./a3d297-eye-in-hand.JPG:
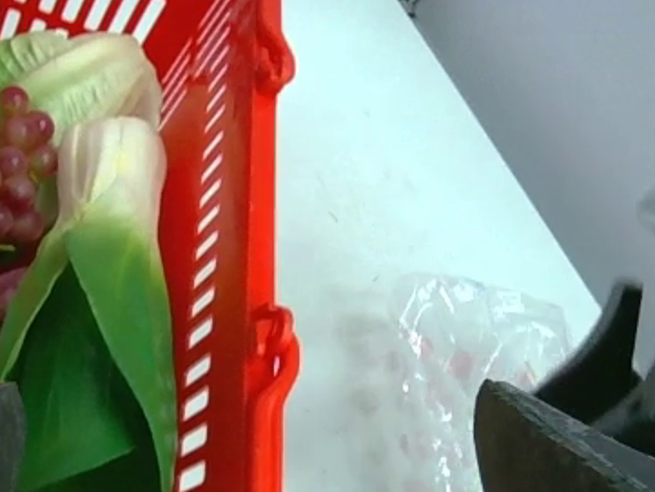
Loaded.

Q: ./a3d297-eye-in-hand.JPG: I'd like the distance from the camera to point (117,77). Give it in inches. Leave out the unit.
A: 17.8
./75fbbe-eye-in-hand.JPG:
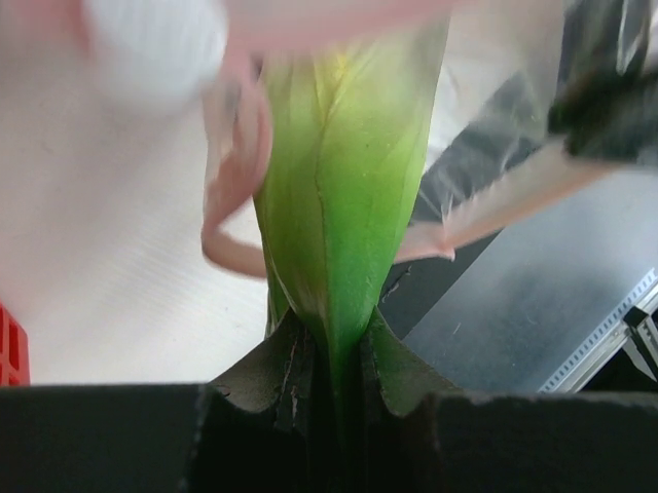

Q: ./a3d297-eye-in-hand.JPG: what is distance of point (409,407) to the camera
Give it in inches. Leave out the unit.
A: 25.5
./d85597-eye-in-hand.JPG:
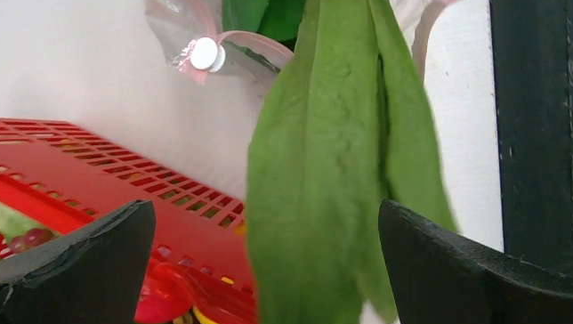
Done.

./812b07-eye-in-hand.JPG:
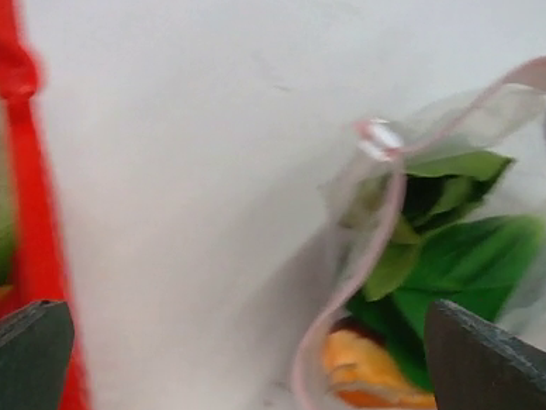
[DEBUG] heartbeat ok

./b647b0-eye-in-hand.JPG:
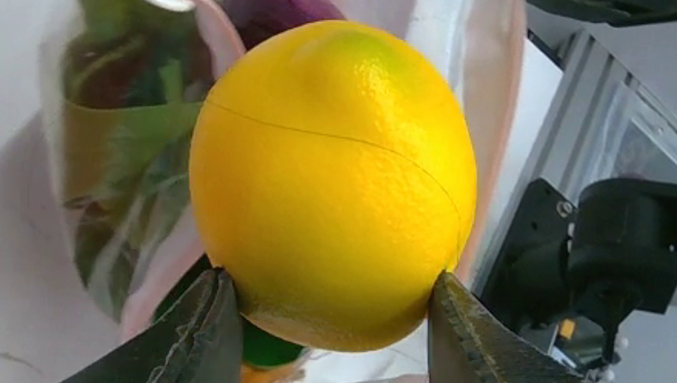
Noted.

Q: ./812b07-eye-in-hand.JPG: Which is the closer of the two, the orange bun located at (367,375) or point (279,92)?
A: orange bun located at (367,375)
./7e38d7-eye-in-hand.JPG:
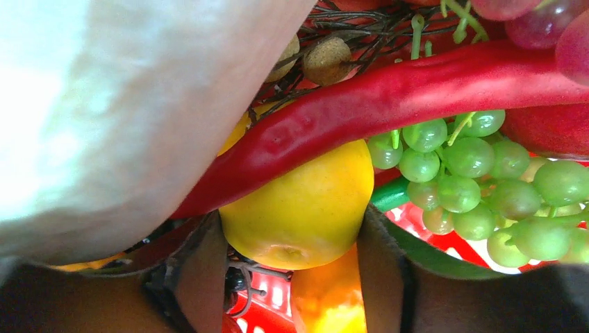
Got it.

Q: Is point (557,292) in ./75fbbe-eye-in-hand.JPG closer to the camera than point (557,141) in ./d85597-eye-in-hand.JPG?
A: No.
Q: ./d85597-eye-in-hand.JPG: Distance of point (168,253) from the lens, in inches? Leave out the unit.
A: 10.0
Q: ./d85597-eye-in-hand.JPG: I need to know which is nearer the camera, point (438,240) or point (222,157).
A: point (438,240)
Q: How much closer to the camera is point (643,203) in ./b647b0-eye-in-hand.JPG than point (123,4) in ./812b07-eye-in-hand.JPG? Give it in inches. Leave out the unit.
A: 6.3
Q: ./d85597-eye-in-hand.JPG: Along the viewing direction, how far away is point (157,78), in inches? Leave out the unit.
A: 17.4
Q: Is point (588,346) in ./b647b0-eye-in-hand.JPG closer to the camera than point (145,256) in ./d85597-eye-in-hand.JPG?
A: No.
